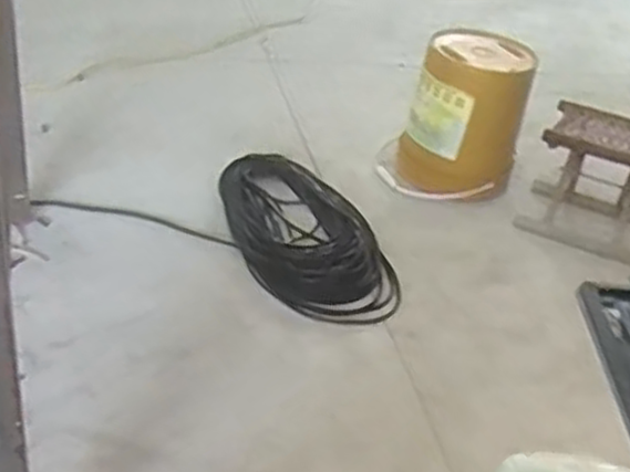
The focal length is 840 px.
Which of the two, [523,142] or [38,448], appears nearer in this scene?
[38,448]

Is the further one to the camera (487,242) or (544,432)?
(487,242)

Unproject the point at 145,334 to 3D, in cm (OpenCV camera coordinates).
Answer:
(-31.5, 18.3, 156.0)

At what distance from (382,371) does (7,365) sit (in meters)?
0.830

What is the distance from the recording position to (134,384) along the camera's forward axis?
1463mm

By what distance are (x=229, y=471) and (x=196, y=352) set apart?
276mm

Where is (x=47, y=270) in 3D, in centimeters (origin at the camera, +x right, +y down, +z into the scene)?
(-52.7, 6.8, 165.1)

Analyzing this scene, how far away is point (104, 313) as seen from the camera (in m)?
1.582

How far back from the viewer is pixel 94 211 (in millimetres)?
1806

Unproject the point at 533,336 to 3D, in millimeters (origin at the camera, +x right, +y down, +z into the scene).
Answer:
(411, 190, 1587)

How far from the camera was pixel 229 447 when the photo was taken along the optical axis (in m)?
1.370

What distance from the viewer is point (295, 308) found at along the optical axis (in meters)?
1.647

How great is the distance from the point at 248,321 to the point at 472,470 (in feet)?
1.659

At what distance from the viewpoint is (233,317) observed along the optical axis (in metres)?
1.612

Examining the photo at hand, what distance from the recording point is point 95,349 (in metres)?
1.507

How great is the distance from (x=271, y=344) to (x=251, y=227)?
0.357m

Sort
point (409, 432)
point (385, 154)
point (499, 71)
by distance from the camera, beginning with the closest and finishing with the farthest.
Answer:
point (409, 432)
point (499, 71)
point (385, 154)

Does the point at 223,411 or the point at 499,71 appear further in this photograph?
the point at 499,71

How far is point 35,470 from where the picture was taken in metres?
1.249

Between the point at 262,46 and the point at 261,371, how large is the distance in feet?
4.748

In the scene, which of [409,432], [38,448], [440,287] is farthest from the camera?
[440,287]

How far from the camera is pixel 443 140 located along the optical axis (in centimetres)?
203.0

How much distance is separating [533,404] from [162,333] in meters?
0.678
